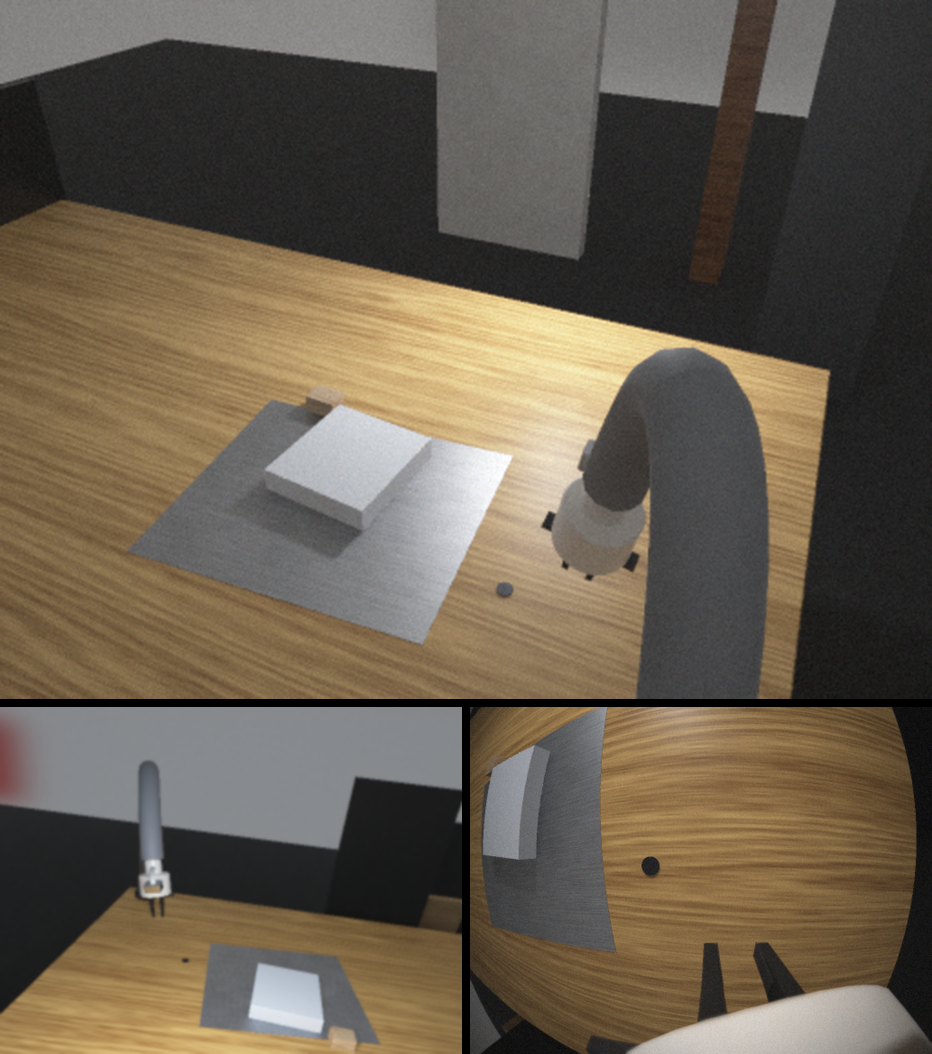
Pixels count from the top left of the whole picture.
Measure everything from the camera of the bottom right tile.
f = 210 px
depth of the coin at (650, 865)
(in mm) Around 218 mm.
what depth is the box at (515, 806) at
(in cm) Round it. Around 21 cm.
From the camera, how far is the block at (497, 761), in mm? Around 229 mm.
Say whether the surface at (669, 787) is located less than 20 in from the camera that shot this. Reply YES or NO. YES.
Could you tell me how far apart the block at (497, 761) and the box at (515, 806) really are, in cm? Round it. Around 20 cm.
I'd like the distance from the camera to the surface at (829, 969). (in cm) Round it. Around 20 cm.
